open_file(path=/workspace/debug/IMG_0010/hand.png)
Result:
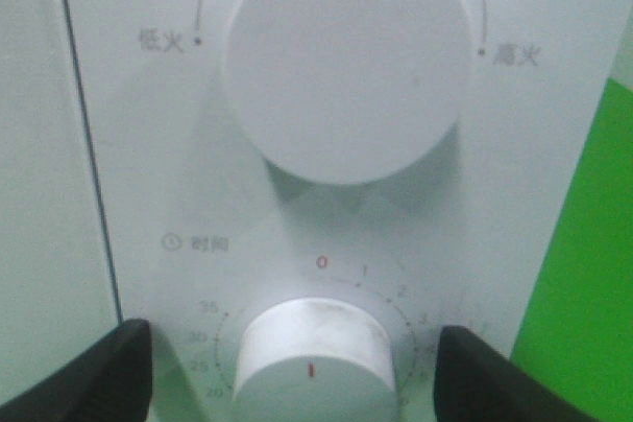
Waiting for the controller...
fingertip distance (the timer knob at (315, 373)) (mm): 15
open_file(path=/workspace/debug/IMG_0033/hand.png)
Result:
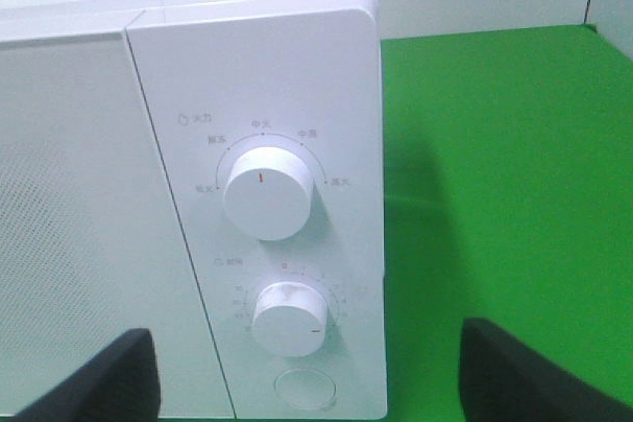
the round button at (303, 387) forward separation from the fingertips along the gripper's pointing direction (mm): 147
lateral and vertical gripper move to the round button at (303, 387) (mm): 6 to the right, 124 down
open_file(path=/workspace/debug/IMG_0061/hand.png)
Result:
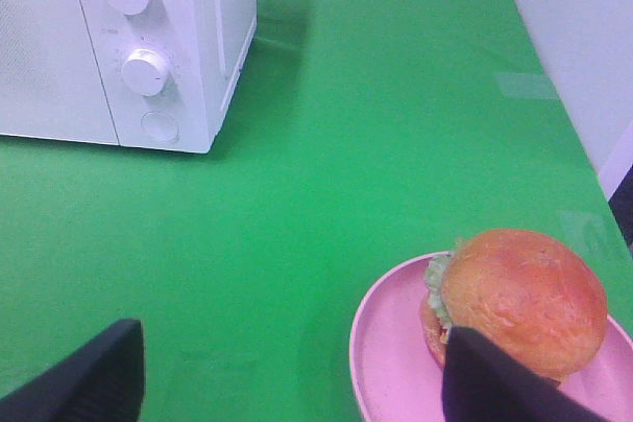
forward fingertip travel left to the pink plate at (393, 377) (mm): 204
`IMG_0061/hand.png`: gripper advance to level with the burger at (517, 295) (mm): 166
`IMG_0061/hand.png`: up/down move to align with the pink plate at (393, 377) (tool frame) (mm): 161 down
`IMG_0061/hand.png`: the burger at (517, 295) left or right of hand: right
